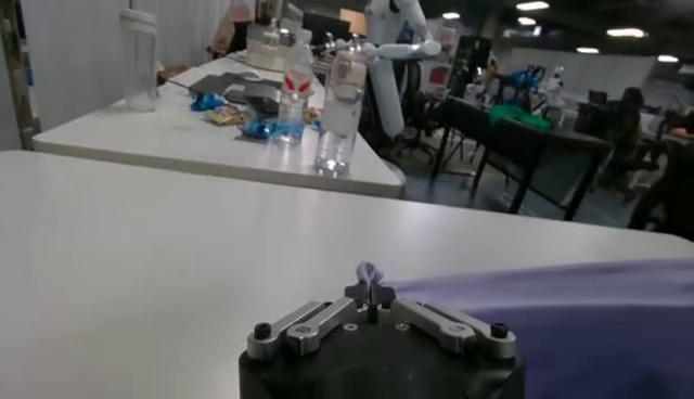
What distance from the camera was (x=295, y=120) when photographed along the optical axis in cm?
75.3

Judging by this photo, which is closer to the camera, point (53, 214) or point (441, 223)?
point (53, 214)

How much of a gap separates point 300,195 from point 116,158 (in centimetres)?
29.4

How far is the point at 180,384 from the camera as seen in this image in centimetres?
22.9

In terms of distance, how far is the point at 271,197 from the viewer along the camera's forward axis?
501 mm

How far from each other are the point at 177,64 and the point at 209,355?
4010 mm

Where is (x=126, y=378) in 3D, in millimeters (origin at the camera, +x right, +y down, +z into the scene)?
(-140, 110, 225)

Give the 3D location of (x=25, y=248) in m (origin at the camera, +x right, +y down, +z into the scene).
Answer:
(-0.283, 0.038, 0.312)

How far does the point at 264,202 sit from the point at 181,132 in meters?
0.32

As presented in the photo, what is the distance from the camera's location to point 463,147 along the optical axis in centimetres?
447.5

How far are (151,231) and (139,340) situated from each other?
151 mm

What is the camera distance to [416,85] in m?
3.80

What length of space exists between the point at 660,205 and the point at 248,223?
5.800ft

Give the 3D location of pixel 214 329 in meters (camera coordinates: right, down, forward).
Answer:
(-0.103, 0.095, 0.275)

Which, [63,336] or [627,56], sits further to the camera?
[627,56]

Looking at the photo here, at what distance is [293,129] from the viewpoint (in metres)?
0.76

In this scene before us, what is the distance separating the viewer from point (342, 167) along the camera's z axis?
66.1 cm

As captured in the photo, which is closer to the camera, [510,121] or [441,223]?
[441,223]

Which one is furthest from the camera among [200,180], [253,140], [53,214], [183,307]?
[253,140]

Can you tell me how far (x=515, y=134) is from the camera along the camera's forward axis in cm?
231.8

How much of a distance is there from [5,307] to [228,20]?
4.80 metres

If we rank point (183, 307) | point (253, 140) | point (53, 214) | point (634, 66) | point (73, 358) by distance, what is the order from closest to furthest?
point (73, 358) < point (183, 307) < point (53, 214) < point (253, 140) < point (634, 66)

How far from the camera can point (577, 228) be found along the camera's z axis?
24.93 inches
